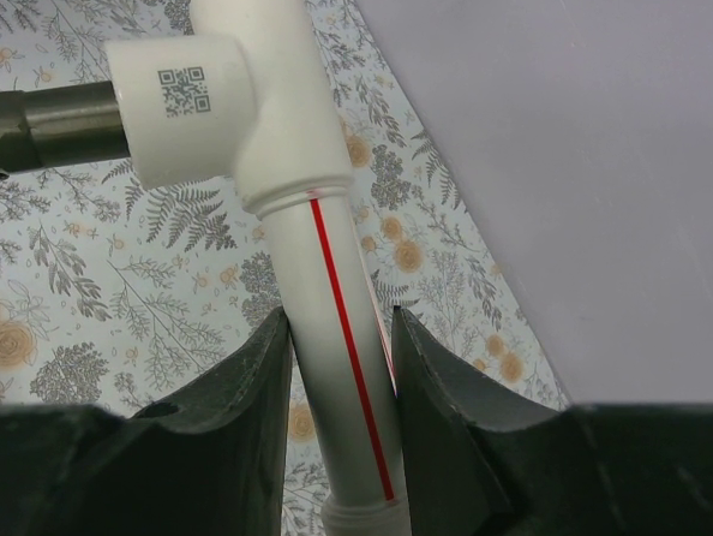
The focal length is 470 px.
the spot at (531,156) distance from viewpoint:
53.8 cm
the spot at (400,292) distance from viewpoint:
58.6 cm
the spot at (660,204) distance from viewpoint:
45.5 cm
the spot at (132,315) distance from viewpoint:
45.5 cm
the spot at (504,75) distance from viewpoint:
51.0 cm
